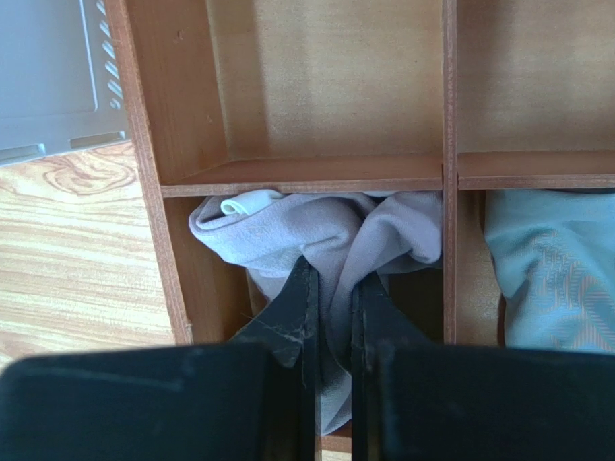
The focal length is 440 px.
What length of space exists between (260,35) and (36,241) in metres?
0.148

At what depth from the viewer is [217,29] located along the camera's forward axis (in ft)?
0.519

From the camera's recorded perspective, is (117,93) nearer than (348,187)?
No

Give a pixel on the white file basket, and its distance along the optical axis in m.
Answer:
[9, 75], 0.126 m

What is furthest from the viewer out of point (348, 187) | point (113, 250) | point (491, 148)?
point (113, 250)

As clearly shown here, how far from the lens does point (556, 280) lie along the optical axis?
0.128 m

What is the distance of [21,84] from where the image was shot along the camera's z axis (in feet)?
0.424

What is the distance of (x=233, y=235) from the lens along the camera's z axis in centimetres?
12.9

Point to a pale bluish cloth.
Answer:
(606, 277)

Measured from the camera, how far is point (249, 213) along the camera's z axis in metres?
0.126

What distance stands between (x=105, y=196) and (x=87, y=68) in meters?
0.062

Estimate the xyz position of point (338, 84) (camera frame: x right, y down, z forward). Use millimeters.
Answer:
(11, -52, 152)

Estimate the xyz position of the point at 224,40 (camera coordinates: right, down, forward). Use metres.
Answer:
(-0.030, -0.069, 0.159)

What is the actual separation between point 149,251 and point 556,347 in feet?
0.549

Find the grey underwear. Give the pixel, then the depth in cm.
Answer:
(322, 231), 12.4 cm

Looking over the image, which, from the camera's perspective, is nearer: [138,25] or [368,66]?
[138,25]

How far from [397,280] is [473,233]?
0.033 metres

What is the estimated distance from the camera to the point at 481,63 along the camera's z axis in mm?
137

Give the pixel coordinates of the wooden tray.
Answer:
(145, 135)

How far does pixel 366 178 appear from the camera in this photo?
0.390ft

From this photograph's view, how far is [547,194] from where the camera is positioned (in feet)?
0.385
